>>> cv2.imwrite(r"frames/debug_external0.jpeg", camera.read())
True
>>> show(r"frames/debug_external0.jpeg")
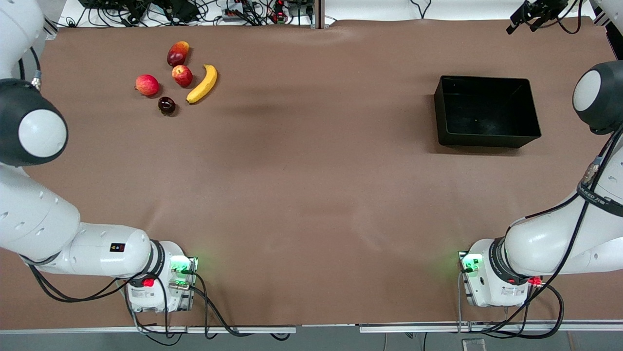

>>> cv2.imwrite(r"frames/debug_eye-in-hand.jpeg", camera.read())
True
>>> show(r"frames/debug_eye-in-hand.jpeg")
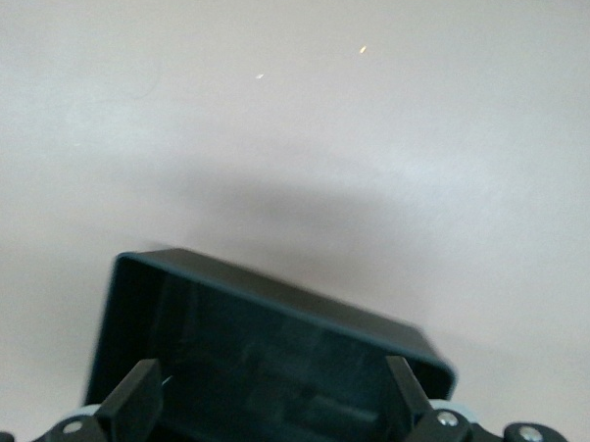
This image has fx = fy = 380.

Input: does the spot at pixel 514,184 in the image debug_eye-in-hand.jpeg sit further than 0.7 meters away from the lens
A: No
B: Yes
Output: A
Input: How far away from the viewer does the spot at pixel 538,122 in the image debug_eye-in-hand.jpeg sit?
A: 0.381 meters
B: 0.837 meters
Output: A
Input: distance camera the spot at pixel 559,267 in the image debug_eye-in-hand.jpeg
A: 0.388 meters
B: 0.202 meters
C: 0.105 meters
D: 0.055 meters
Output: A
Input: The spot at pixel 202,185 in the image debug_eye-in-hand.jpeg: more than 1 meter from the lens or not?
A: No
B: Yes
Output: A
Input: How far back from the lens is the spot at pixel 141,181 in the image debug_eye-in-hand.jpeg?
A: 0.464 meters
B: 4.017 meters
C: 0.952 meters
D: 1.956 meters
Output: A
